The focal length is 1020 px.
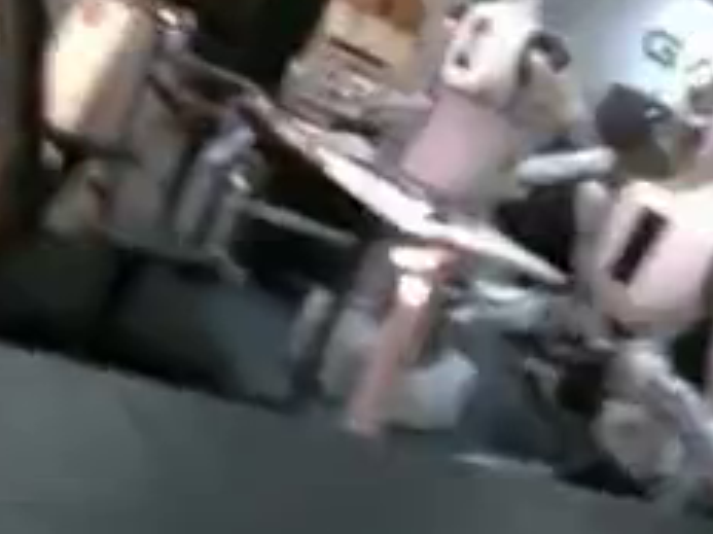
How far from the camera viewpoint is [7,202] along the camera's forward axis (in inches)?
60.96

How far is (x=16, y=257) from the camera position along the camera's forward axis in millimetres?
1558

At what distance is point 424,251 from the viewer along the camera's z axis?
5.915 feet

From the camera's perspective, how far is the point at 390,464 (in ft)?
2.069

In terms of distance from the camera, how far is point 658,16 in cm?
641.5

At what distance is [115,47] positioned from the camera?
231.6cm

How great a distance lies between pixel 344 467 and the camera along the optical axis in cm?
59.9
